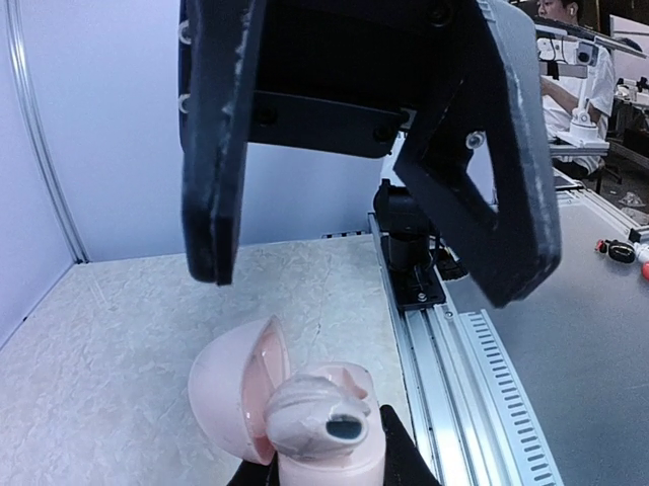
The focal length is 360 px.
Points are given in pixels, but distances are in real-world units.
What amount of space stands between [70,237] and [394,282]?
2.574 ft

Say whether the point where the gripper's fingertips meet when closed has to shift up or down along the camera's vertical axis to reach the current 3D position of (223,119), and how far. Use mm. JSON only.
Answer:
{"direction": "up", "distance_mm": 69}

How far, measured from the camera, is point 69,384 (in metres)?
0.39

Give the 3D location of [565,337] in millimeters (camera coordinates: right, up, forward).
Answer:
(303, -119, 372)

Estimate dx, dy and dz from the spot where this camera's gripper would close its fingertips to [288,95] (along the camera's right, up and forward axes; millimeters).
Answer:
(-12, 95, 6)

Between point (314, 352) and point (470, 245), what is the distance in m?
0.38

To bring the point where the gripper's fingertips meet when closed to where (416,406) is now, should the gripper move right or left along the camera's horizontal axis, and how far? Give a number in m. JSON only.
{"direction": "right", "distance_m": 0.093}

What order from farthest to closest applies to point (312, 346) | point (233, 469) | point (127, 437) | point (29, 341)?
1. point (29, 341)
2. point (312, 346)
3. point (127, 437)
4. point (233, 469)

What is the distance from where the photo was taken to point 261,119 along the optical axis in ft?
0.35

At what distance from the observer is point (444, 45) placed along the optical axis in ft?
0.30

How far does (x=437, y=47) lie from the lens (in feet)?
0.30

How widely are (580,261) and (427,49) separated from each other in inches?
22.47

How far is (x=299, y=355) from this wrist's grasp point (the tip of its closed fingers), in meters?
0.34

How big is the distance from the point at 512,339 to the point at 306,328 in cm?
26.7

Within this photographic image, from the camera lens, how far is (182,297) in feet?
1.84

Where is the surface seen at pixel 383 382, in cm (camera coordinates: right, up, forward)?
(6.4, -15.3, 37.4)

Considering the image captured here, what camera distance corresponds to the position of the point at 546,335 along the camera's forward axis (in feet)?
1.25

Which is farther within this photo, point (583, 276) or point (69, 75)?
point (69, 75)

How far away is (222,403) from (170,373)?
0.42 meters

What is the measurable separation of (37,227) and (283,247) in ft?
1.94

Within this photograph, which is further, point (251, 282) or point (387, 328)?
point (251, 282)

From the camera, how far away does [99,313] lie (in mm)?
542

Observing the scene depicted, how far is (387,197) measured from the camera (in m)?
0.47

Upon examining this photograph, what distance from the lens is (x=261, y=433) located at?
64 millimetres

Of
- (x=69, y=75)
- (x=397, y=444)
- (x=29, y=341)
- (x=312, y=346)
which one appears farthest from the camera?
(x=69, y=75)

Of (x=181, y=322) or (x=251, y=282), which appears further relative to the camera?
(x=251, y=282)

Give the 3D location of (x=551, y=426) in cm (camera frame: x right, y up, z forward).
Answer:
(22.6, -18.3, 27.7)
